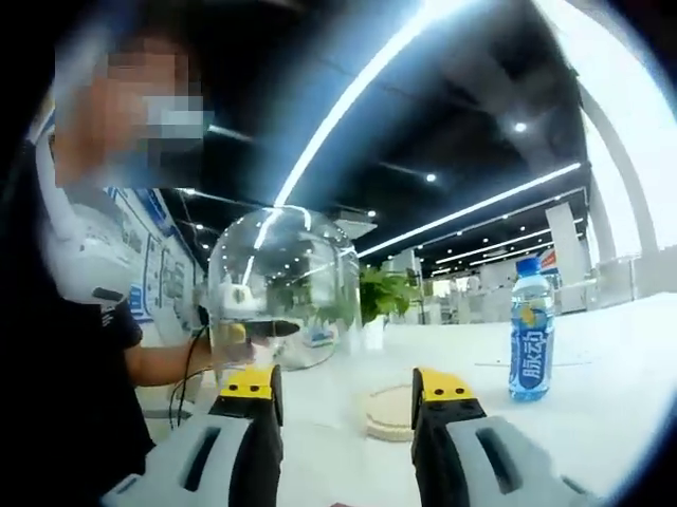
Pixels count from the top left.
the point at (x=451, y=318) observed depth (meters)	4.6
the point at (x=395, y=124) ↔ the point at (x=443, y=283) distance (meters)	4.1
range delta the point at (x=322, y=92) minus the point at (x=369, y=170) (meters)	-1.3
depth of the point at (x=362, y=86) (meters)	1.5
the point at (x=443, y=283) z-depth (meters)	5.2
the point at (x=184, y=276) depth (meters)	4.1
